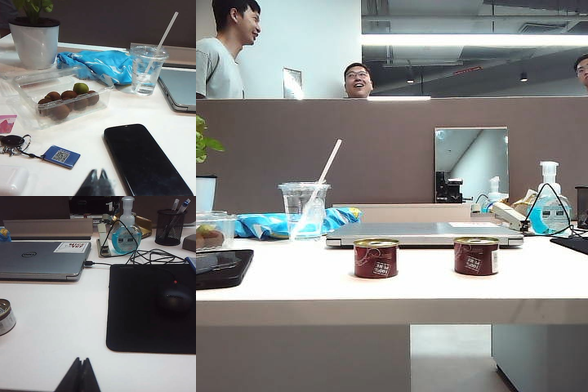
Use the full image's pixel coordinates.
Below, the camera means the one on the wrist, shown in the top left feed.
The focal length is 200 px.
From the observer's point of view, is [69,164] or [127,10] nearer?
[69,164]

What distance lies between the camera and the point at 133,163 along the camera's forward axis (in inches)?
11.52

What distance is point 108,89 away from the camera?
406mm

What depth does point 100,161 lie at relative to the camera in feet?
1.003

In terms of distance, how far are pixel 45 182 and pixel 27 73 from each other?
1.224 feet

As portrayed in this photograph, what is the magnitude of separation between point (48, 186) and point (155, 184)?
0.141 meters

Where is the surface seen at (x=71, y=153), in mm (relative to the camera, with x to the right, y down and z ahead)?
(-41, 85, 313)

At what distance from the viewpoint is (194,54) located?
76.4cm

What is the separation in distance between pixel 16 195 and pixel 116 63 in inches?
18.28

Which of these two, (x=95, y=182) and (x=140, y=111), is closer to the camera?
(x=95, y=182)

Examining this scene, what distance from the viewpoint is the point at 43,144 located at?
1.097 ft

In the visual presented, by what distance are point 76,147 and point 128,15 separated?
0.585m

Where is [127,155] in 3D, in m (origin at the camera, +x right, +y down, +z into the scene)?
(0.046, 0.089, 0.305)

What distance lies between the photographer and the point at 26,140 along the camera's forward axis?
33.9cm

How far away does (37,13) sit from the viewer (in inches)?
21.52

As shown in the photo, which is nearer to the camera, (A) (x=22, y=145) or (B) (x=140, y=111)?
(A) (x=22, y=145)

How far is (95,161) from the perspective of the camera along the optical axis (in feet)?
1.002
